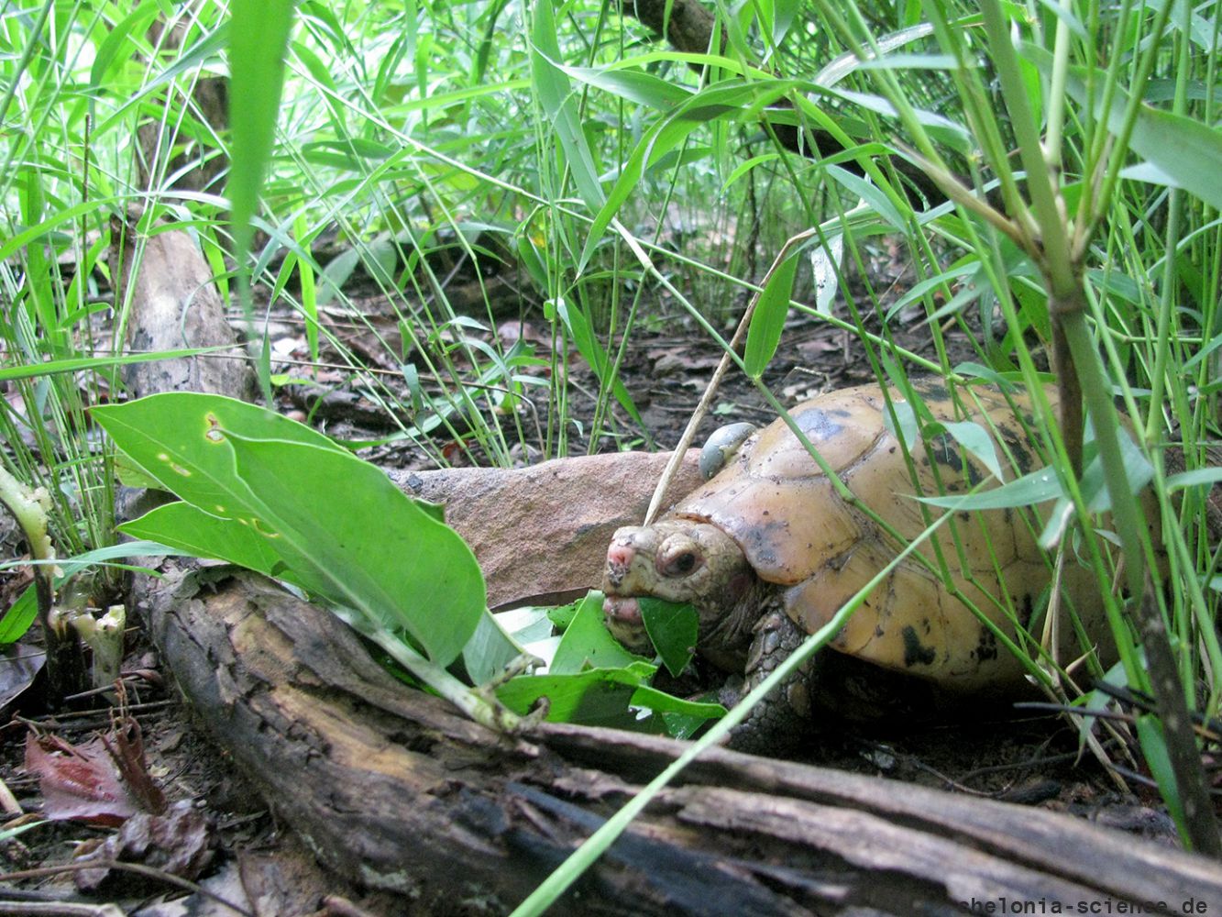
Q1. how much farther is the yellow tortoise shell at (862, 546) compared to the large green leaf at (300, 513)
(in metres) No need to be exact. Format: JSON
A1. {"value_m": 0.19}

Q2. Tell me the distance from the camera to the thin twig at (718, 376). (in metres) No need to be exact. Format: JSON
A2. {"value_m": 0.66}

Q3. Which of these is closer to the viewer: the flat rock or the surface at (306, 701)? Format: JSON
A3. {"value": "surface at (306, 701)"}

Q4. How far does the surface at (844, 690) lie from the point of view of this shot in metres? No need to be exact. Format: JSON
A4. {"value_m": 0.66}

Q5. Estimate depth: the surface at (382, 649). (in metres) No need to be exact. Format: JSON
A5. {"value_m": 0.52}

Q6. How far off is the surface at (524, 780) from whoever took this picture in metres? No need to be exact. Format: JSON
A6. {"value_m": 0.45}

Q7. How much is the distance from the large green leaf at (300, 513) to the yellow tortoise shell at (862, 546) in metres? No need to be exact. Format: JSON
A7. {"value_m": 0.30}

